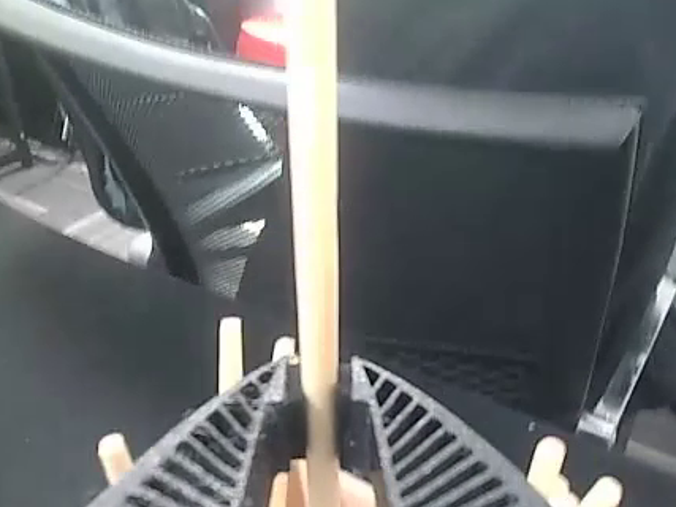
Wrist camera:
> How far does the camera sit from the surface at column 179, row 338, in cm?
47.1 cm
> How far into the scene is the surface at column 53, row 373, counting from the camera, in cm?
44.6 cm
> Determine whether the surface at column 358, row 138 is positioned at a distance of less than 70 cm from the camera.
yes
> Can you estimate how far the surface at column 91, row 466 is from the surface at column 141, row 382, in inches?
2.6 in
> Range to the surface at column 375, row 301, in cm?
46.8 cm
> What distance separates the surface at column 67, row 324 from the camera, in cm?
48.6 cm
